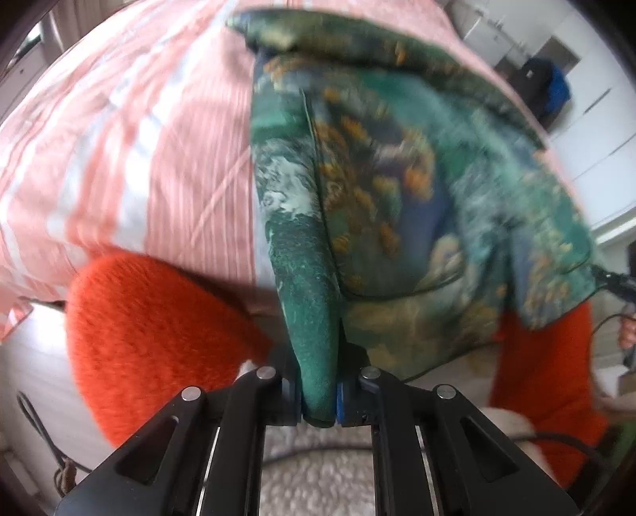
Operator: Find the large green patterned jacket and give the pixel. If it isn't there, say "None".
Robot: (397, 178)
